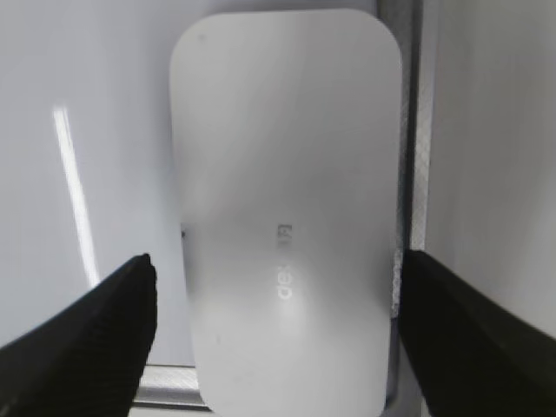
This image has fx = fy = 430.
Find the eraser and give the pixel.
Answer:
[287, 200]
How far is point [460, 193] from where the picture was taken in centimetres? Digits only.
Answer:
14.8
